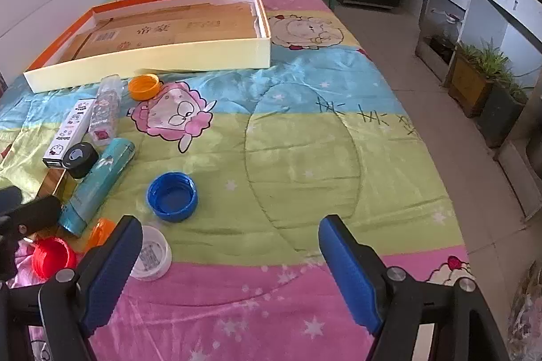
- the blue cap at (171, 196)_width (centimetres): 3.1
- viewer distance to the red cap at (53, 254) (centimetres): 13.9
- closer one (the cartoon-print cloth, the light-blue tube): cartoon-print cloth
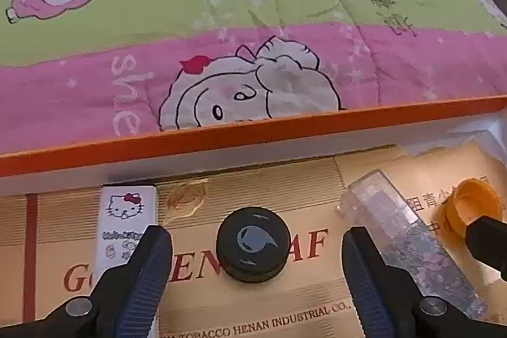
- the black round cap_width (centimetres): 2.9
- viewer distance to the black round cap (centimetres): 14.0
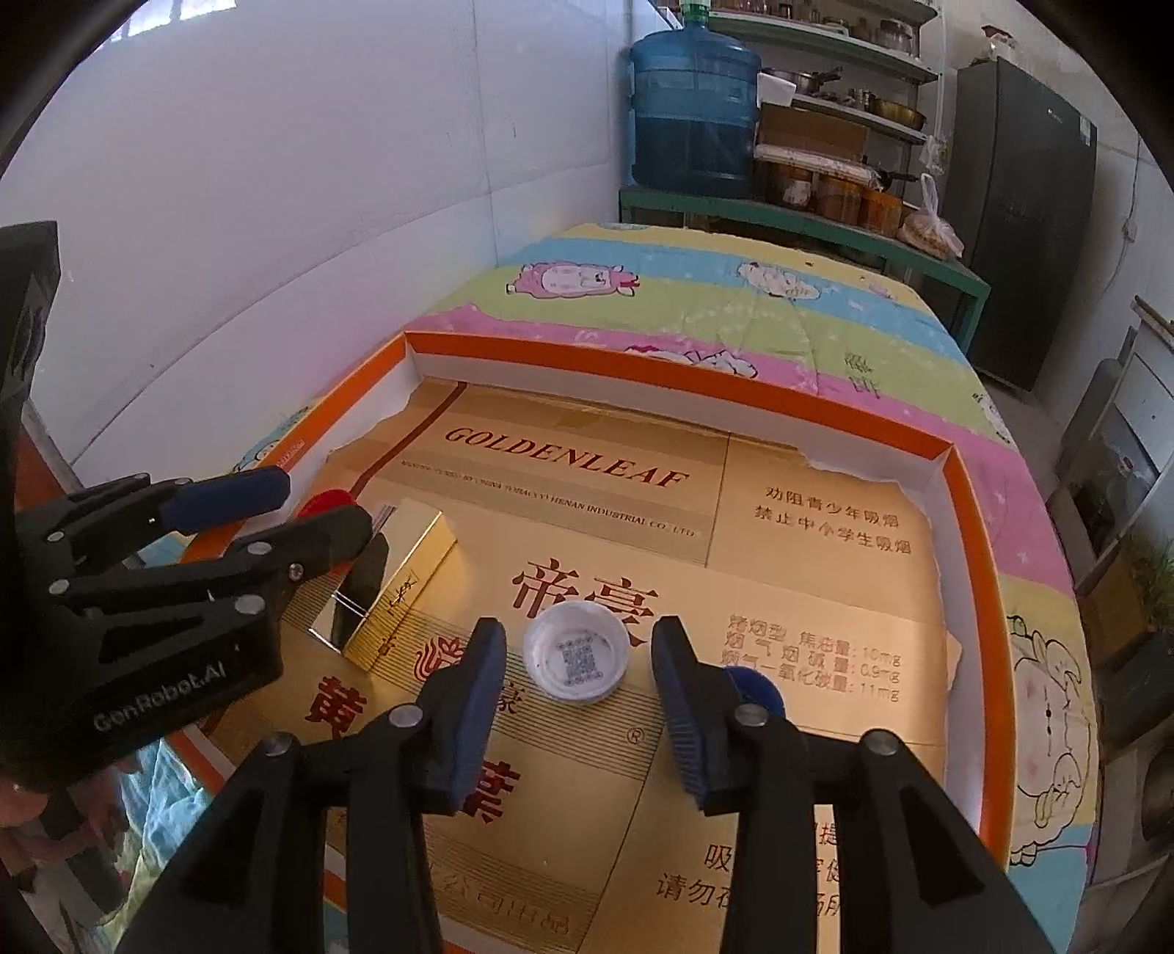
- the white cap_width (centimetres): 3.1
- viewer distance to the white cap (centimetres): 13.0
